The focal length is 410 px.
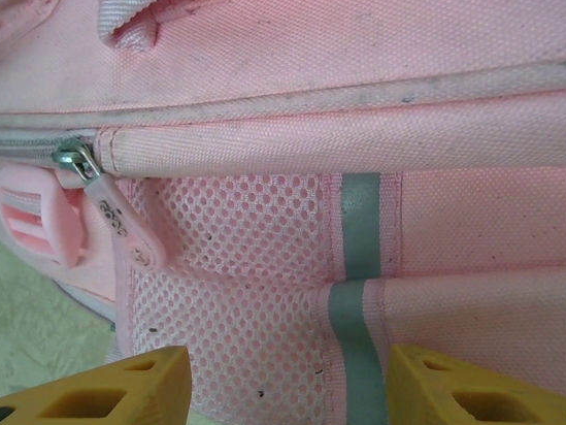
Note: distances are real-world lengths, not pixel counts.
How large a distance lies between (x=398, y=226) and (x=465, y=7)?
45mm

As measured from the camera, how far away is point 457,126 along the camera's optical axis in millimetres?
72

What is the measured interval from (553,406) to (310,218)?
2.32 inches

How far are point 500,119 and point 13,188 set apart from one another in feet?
0.475

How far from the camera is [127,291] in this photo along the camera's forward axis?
126 millimetres

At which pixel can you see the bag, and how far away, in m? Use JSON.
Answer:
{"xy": [372, 35], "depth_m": 0.077}

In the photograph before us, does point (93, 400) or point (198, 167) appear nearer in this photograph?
point (93, 400)

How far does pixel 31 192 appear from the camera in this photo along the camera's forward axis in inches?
5.24

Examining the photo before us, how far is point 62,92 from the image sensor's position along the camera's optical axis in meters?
0.119

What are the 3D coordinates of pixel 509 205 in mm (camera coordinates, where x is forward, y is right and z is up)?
(82, 46, 1)

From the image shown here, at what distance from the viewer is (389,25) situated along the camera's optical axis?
76 mm

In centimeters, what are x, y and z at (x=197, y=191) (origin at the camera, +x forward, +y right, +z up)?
(11.1, -2.3, 0.6)

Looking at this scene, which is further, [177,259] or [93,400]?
[177,259]

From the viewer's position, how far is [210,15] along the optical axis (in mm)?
97

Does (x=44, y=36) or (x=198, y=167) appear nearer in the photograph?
(x=198, y=167)

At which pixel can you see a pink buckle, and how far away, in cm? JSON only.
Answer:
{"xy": [37, 226], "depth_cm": 13.7}

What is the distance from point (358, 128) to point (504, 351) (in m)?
0.055

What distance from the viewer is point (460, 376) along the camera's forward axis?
0.245 ft

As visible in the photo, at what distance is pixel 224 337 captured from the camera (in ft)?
0.359
